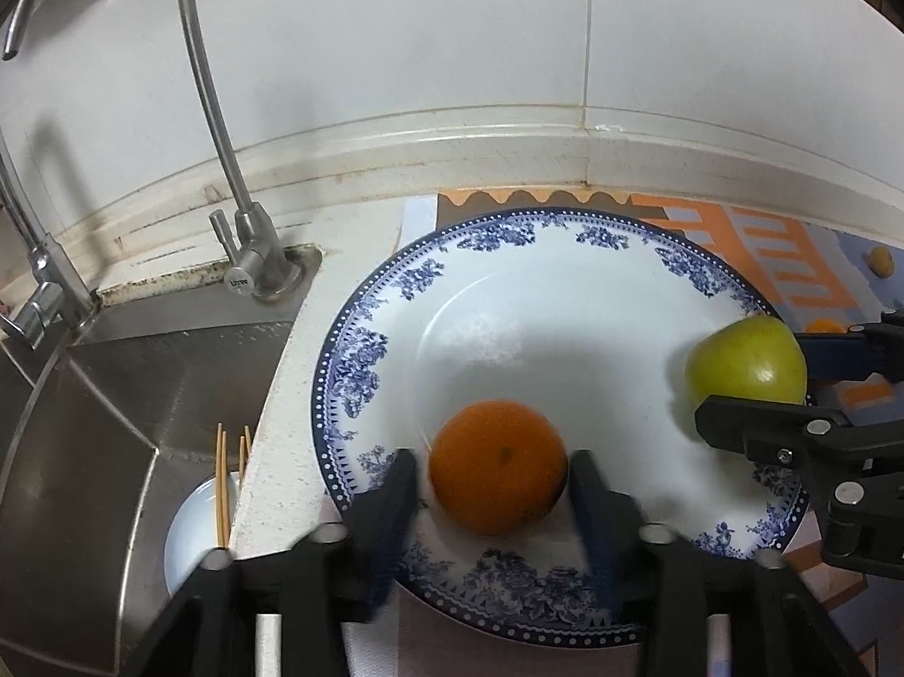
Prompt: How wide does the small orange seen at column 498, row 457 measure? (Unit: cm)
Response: 3.7 centimeters

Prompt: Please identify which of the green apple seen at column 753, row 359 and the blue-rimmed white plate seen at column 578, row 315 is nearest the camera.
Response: the green apple

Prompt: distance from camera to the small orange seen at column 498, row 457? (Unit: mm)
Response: 96 millimeters

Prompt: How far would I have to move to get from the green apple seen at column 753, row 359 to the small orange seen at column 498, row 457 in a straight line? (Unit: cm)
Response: 8.8 centimeters

